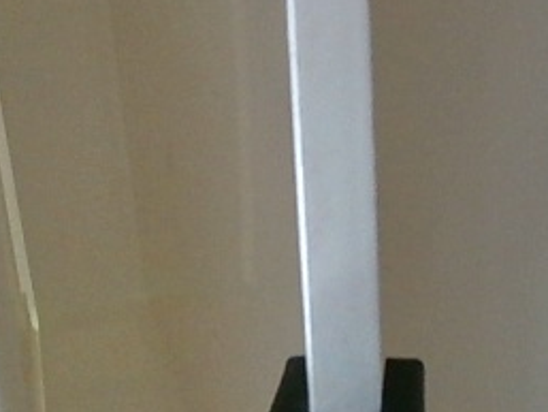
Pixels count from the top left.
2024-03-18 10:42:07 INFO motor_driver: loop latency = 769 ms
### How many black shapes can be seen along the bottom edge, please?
Two

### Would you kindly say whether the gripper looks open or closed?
At least partly open

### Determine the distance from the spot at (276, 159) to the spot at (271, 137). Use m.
0.006 meters

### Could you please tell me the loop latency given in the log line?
769 ms

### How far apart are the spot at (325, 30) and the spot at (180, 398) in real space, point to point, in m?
0.339 meters

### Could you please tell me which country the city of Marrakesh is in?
Marrakesh is in Morocco.

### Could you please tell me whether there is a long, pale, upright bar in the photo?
Yes, there is.

